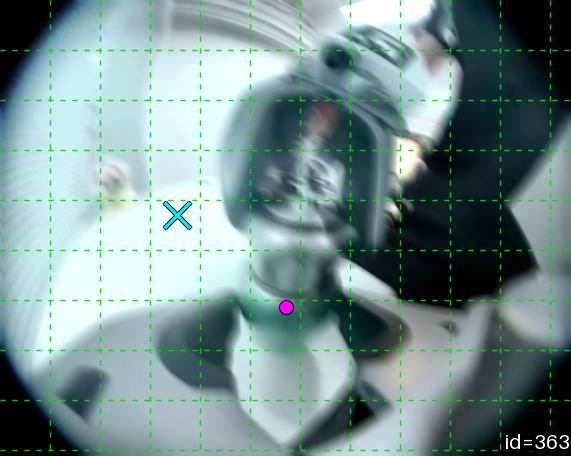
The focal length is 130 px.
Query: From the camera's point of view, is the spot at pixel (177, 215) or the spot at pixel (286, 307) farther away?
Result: spot at pixel (177, 215)
